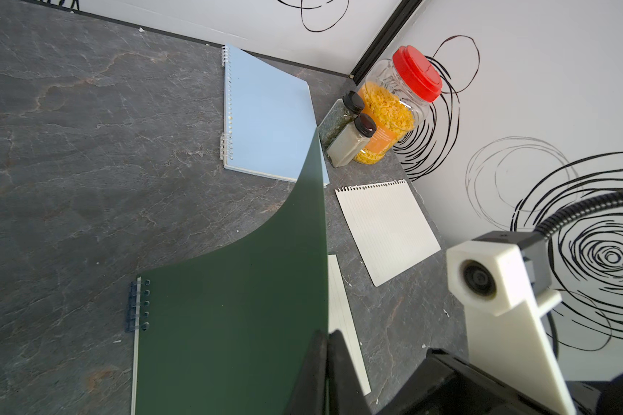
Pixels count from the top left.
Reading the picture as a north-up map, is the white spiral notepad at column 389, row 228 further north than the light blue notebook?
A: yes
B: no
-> B
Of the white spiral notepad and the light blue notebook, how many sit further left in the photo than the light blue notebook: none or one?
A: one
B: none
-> B
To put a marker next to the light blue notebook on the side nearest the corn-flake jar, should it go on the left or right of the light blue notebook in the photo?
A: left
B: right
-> B
